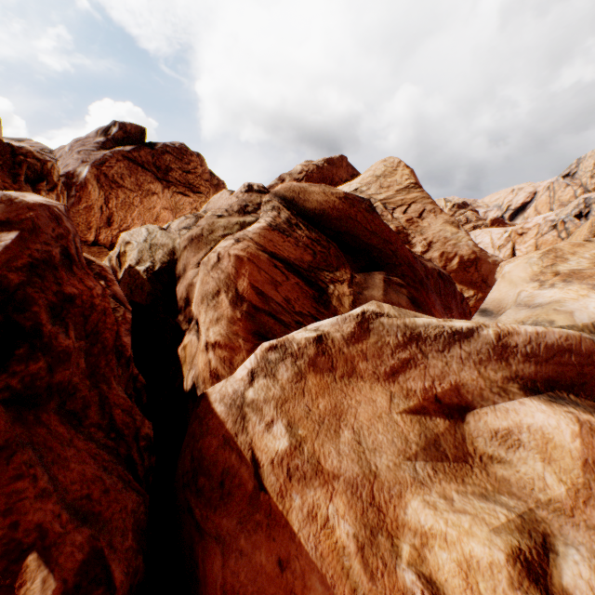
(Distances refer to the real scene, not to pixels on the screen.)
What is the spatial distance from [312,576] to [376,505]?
3.72 ft

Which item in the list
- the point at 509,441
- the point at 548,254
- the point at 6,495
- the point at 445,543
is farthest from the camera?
the point at 548,254

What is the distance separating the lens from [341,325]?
16.8 ft

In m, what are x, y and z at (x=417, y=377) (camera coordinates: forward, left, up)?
(4.55, -1.84, -1.23)

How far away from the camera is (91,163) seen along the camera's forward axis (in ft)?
89.7

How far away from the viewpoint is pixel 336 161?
64938 mm

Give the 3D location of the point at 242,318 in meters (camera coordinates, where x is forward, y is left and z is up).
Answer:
(7.45, 1.39, -0.52)

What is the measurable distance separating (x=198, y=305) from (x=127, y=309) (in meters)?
1.80

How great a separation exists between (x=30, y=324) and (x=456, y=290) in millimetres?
16731

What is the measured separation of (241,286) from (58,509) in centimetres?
550

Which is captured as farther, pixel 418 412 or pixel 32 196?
pixel 32 196

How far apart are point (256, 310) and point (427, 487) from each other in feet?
17.0

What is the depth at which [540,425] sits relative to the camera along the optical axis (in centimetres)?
361

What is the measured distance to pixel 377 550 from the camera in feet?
11.7

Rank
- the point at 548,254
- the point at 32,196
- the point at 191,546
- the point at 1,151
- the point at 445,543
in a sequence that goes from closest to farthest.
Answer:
the point at 445,543, the point at 191,546, the point at 32,196, the point at 548,254, the point at 1,151

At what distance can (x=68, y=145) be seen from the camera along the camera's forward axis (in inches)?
1250

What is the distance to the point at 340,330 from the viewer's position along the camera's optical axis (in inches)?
199

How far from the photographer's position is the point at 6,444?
114 inches

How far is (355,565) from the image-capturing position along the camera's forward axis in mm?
3531

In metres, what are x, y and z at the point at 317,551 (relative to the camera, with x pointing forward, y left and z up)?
(3.69, -0.25, -3.15)

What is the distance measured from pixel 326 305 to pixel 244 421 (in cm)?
525

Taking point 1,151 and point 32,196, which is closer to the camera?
point 32,196

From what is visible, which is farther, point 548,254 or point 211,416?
point 548,254
